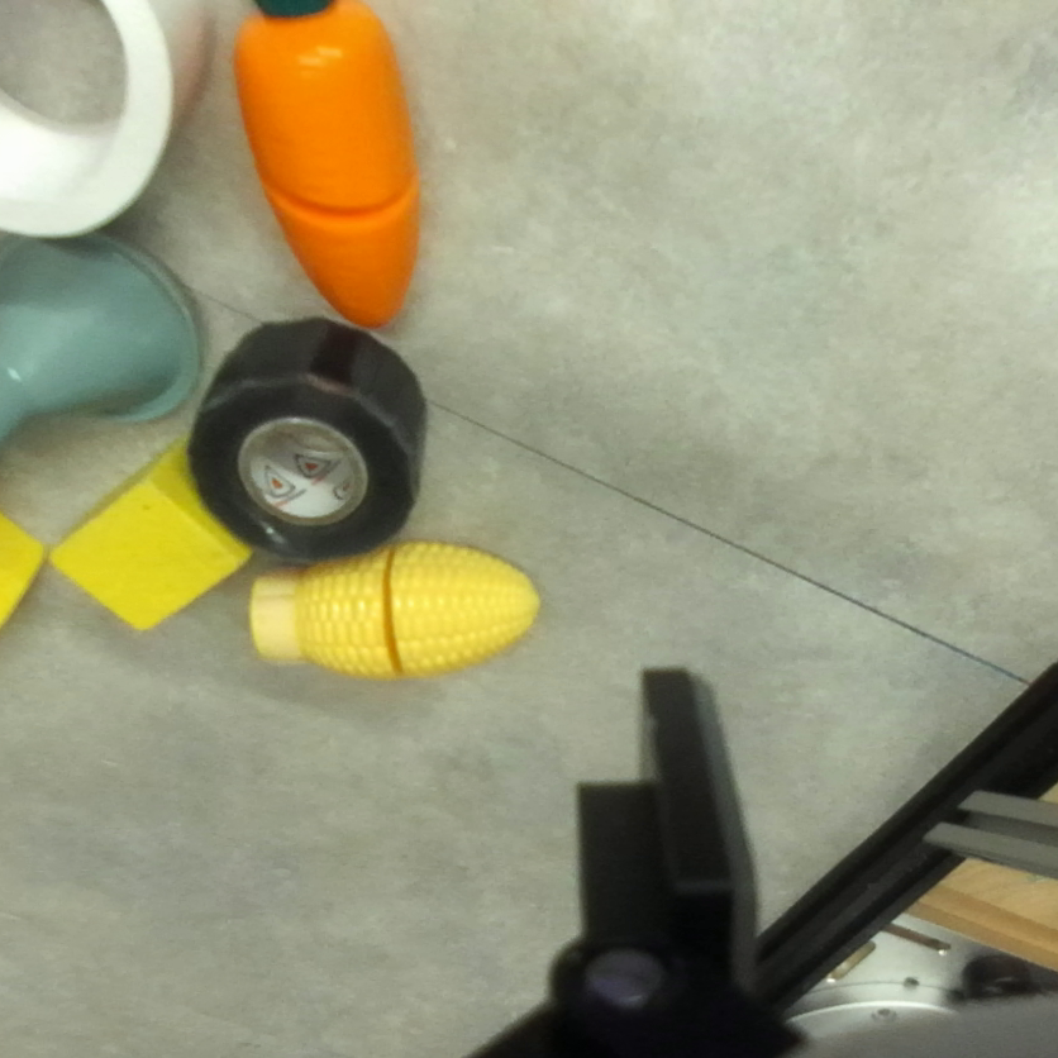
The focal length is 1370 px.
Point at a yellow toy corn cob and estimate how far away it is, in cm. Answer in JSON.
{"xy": [414, 609], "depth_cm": 36.7}
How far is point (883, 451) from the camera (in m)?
0.366
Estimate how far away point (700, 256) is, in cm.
32.9
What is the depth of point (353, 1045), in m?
0.580
